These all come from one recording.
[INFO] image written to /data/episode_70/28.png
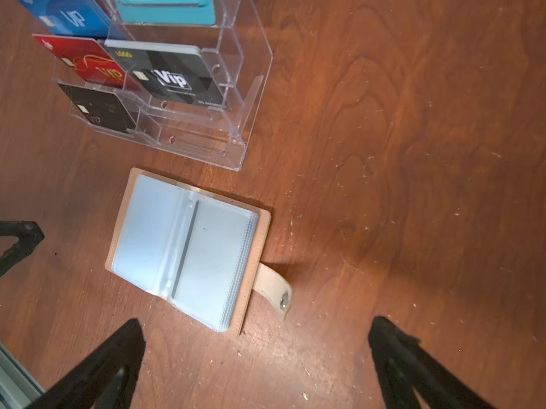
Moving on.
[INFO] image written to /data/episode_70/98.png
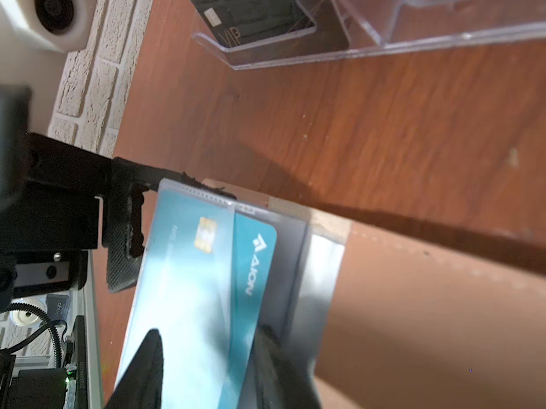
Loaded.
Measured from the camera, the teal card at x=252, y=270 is 0.100 m away.
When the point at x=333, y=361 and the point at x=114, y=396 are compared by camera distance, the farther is the point at x=333, y=361.
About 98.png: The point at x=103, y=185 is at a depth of 0.144 m.
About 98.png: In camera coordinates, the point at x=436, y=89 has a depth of 0.085 m.
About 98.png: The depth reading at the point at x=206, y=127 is 0.189 m.
